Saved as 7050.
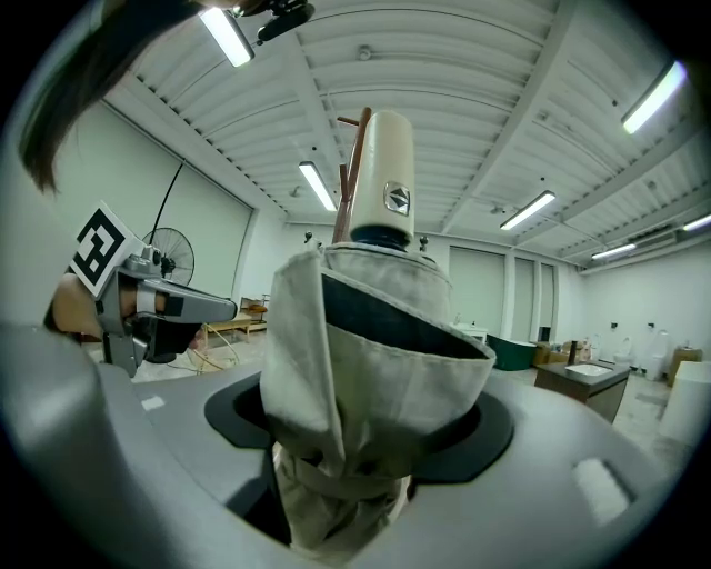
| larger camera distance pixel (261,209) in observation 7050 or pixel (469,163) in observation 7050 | Pixel (261,209) in observation 7050. |
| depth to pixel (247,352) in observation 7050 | 198 cm. |
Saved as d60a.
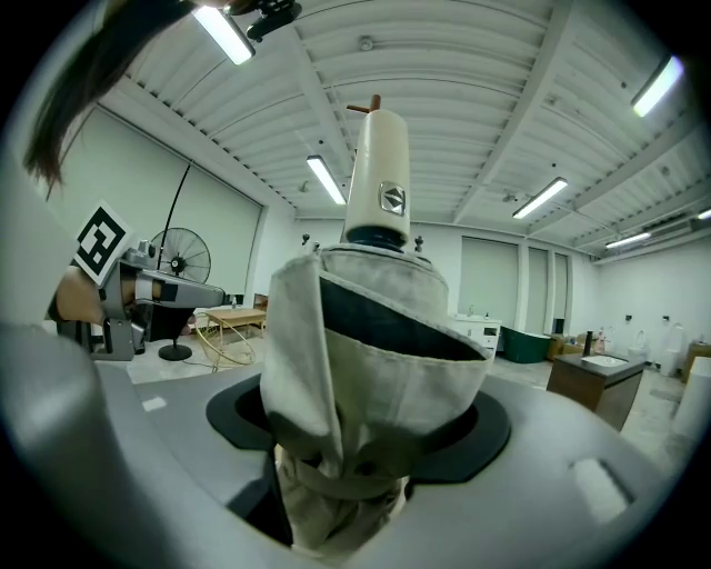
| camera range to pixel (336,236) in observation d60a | 374 cm. |
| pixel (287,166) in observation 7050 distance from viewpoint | 218 cm. |
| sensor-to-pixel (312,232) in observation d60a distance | 387 cm. |
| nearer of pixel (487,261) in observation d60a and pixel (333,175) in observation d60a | Pixel (333,175) in observation d60a. |
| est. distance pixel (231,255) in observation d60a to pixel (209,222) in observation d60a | 72 cm. |
